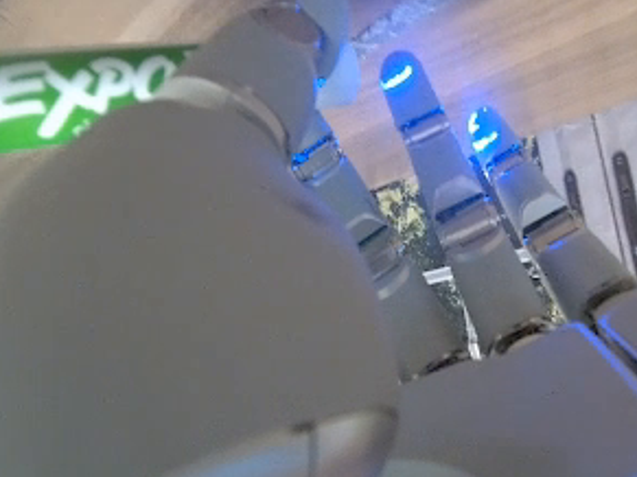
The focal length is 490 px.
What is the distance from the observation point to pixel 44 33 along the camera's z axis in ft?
0.653

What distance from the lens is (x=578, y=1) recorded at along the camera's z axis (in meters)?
0.199

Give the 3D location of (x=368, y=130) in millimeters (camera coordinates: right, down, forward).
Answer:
(39, -71, 350)

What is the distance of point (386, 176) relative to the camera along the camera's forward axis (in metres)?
0.508

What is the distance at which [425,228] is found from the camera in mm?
526

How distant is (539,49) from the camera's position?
0.798 ft

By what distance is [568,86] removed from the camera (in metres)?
0.302

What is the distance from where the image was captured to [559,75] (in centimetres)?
28.5

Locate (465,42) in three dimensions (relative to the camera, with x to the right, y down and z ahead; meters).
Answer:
(0.072, -0.088, 0.229)

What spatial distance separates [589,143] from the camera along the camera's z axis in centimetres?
37.8

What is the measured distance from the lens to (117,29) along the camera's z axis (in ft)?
0.654

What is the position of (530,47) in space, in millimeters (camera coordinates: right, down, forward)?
(112, -93, 240)
